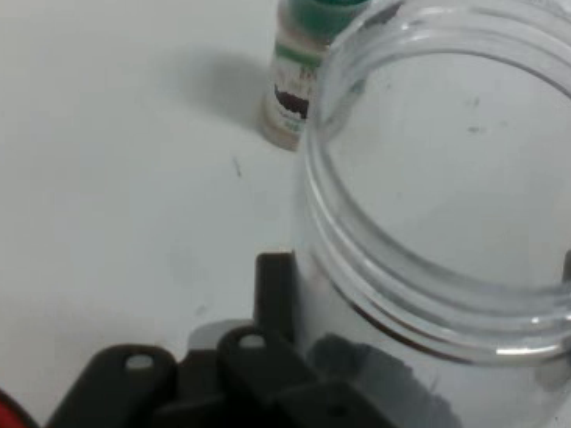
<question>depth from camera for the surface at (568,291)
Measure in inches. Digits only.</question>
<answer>5.8</answer>
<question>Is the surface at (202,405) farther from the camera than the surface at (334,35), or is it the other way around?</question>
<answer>surface at (334,35)</answer>
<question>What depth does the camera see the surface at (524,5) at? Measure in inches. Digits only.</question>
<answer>6.8</answer>
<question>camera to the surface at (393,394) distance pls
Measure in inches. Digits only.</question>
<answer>6.5</answer>
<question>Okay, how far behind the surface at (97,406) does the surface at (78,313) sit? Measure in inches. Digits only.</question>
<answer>9.8</answer>
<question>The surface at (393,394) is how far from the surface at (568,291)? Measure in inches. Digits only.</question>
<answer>1.4</answer>
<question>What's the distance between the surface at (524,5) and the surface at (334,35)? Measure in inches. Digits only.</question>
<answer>7.4</answer>
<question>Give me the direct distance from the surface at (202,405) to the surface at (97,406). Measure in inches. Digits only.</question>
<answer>0.7</answer>
